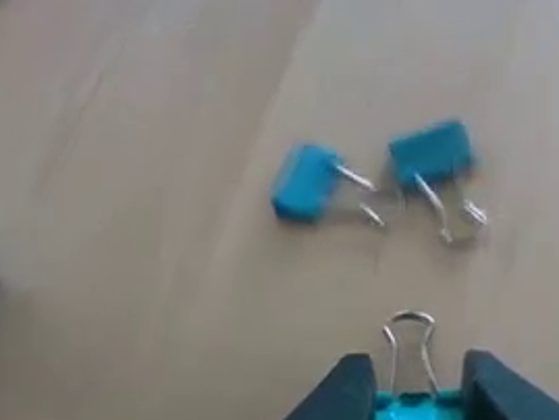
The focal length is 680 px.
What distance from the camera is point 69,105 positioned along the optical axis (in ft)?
0.557

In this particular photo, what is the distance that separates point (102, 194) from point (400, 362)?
0.248 feet

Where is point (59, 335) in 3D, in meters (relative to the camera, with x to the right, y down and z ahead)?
(-0.042, 0.024, 0.132)

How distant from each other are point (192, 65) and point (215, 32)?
0.038 ft

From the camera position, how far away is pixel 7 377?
0.425 ft

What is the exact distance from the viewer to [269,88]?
0.156m

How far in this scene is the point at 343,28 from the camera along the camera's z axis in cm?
16.2

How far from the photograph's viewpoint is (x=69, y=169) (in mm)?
157

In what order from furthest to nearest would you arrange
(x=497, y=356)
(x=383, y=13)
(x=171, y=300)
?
(x=383, y=13) → (x=171, y=300) → (x=497, y=356)

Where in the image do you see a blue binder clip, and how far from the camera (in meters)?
(414, 418), 0.098 meters

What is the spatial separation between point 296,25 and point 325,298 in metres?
0.074

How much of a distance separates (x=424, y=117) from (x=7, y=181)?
95 mm

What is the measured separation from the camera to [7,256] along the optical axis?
0.147 meters

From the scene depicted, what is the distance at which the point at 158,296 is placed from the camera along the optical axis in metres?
0.131

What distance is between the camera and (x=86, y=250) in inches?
5.61

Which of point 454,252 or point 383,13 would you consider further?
point 383,13

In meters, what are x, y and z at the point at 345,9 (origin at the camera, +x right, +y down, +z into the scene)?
(0.016, -0.048, 0.165)

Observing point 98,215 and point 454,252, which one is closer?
point 454,252
